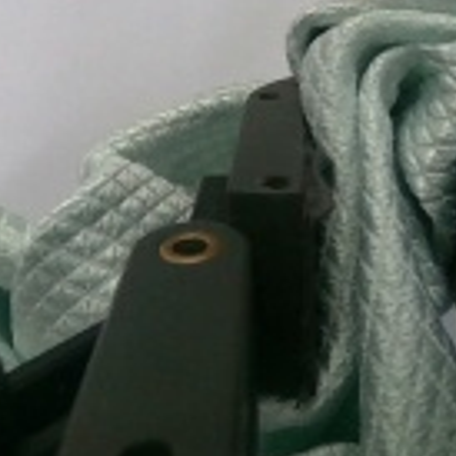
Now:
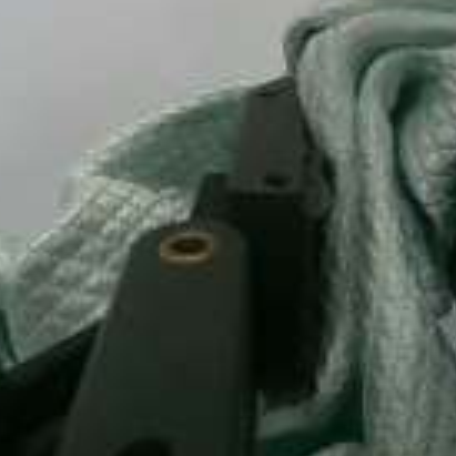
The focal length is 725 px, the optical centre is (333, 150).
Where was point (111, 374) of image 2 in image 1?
on the gripper
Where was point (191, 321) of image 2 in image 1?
on the gripper
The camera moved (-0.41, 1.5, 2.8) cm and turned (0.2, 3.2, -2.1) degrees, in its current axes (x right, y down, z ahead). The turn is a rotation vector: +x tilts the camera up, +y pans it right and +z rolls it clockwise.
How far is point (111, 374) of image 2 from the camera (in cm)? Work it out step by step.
In image 1: it moves with the camera, so can't triangulate
Depth ≈ 6.0 cm
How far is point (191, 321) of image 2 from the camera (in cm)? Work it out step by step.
In image 1: it moves with the camera, so can't triangulate
Depth ≈ 6.7 cm
